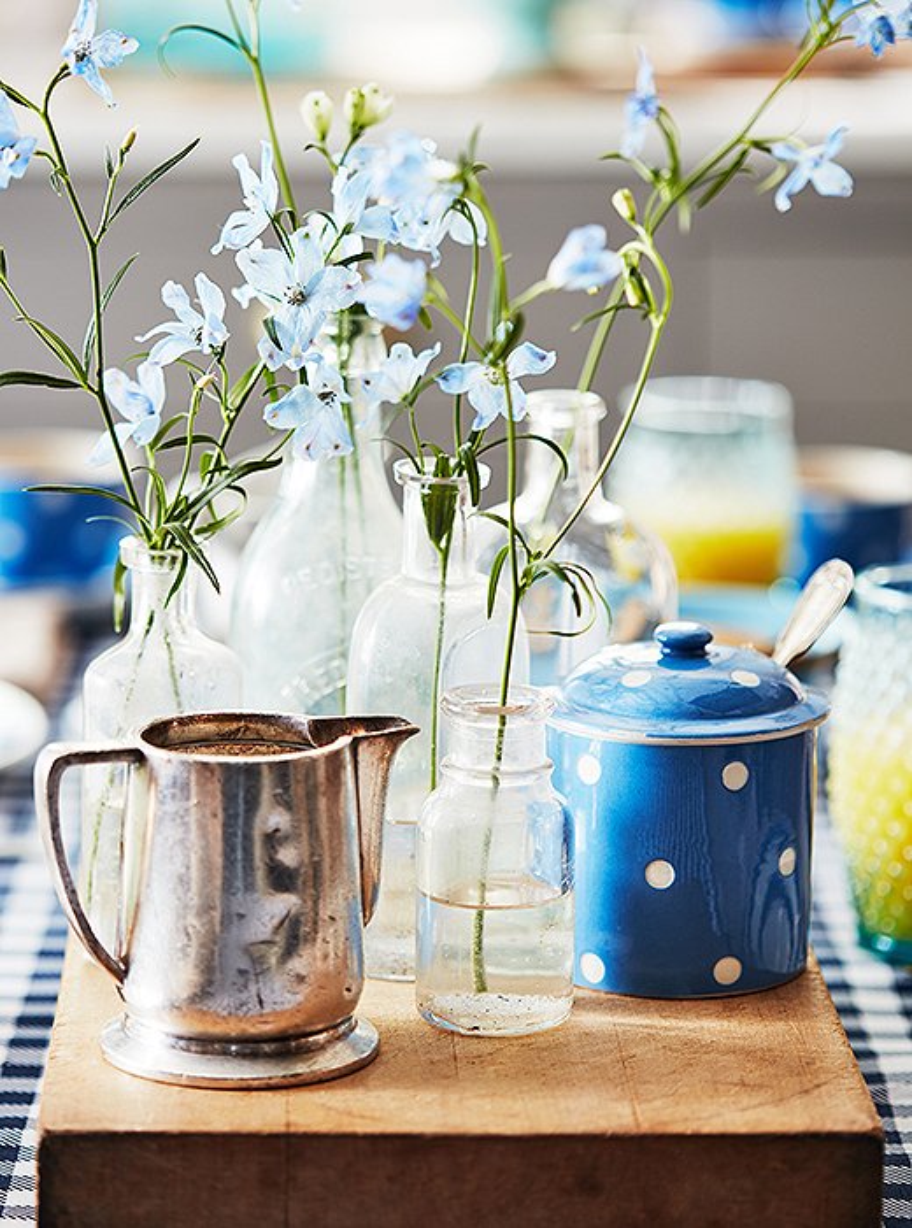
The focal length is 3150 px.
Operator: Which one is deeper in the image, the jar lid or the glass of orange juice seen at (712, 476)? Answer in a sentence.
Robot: The glass of orange juice is further.
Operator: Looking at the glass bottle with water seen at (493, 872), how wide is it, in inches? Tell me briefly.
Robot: Around 1.7 inches across.
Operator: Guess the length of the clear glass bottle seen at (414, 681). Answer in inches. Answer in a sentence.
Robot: My estimate is 5.8 inches.
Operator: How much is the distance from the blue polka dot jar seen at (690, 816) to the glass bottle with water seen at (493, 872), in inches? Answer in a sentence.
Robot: I'd say 2.4 inches.
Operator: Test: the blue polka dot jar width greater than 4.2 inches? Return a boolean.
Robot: False
